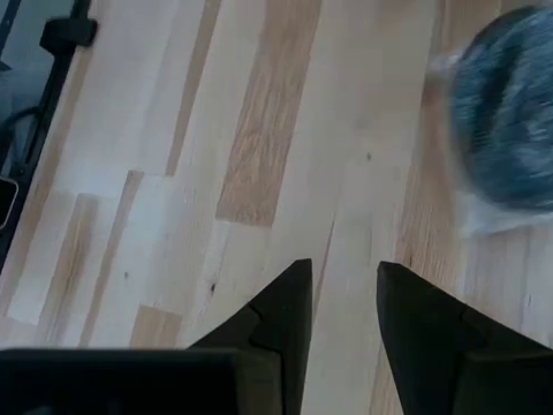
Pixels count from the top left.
What is the distance between the camera and pixel (x=341, y=393)? No need to be exact.
229 mm
Distance, pixel (x=272, y=78) to pixel (x=341, y=393)? No need to be exact.
230 mm
How do pixel (x=298, y=218) and pixel (x=204, y=104) compare, which is closer to the camera?
Pixel (x=298, y=218)
Is pixel (x=194, y=330) nearer the camera than pixel (x=550, y=257), or is it the reverse?
Pixel (x=550, y=257)
Tell me the distance from the viewpoint to pixel (x=225, y=190). No need to be exact.
285 mm
Let me know the depth of pixel (x=272, y=78). No need to be exact.
293 mm
Distance of pixel (x=550, y=257) relative to pixel (x=204, y=104)? No need to be exact.
267 mm
